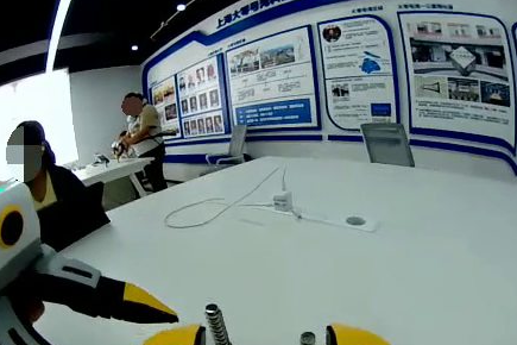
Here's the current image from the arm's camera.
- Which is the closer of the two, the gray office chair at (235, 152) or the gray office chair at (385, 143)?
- The gray office chair at (385, 143).
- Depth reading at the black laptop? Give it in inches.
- 18.2 inches.
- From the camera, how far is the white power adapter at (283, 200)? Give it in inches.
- 21.2 inches.
